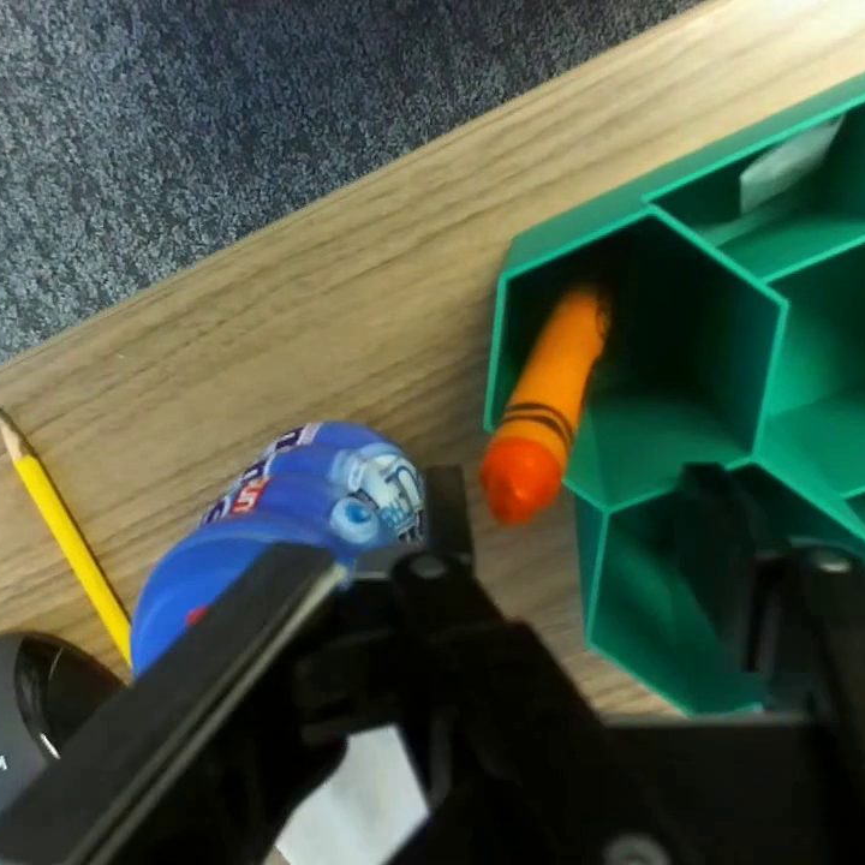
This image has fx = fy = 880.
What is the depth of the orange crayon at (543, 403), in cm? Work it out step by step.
Physical span: about 1.4 cm
Opposite edges: (511, 394), (580, 415)
Apparent span = sqrt((580 - 511)^2 + (415 - 394)^2) = 72 px
Distance = focal length * physical span / apparent span = 880 * 1.4 / 72 = 17.1 cm
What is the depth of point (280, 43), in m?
0.965
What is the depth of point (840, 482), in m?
0.208
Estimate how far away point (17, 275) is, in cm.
109.0
